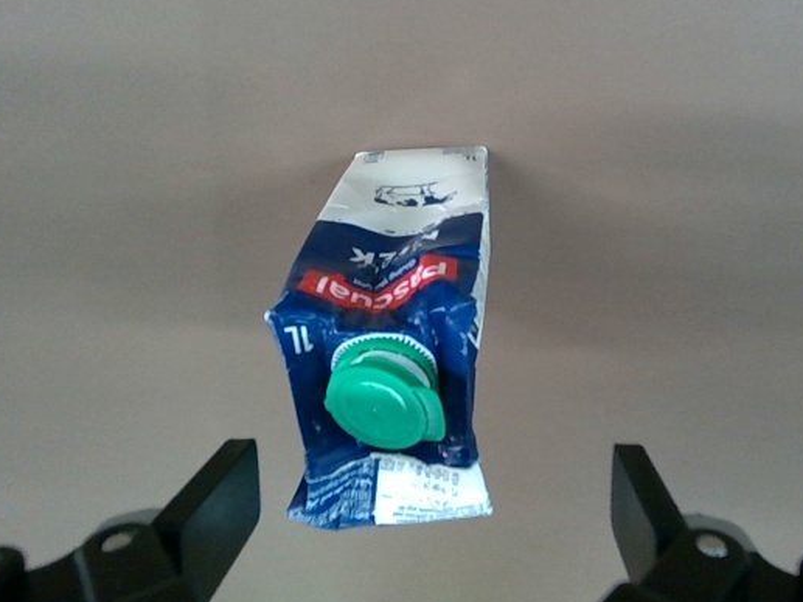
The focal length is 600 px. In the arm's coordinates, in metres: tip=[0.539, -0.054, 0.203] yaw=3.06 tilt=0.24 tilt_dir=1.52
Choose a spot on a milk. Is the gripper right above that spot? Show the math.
Milk: at (392, 362)
Where the gripper would land: (442, 434)
Gap right in the image ≈ -0.012 m
Gap up in the image ≈ 0.026 m
Image right, in the arm's axes = (cos(yaw), sin(yaw)) = (cos(3.06), sin(3.06)) = (-0.997, 0.082)
Image up, in the arm's axes = (-sin(yaw), cos(yaw)) = (-0.082, -0.997)
Move = gap right × image right + gap up × image up = -0.012 × (-0.997, 0.082) + 0.026 × (-0.082, -0.997) = (0.010, -0.027) m
Target = tip + move = (0.539, -0.054) + (0.010, -0.027) = (0.549, -0.081) m
Length of the move = √(0.010² + (-0.027)²) = 0.029 m
Lined up (within 0.02 m)? 0.029 ≥ 0.02, so no
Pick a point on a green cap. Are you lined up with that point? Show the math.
Green cap: at (385, 394)
Where the gripper would land: (442, 434)
Gap right in the image ≈ -0.015 m
Gap up in the image ≈ 0.018 m
Image right, in the arm's axes = (cos(yaw), sin(yaw)) = (cos(3.06), sin(3.06)) = (-0.997, 0.082)
Image up, in the arm's axes = (-sin(yaw), cos(yaw)) = (-0.082, -0.997)
Move = gap right × image right + gap up × image up = -0.015 × (-0.997, 0.082) + 0.018 × (-0.082, -0.997) = (0.013, -0.019) m
Target = tip + move = (0.539, -0.054) + (0.013, -0.019) = (0.552, -0.073) m
Length of the move = √(0.013² + (-0.019)²) = 0.023 m
Lined up (within 0.02 m)? 0.023 ≥ 0.02, so no
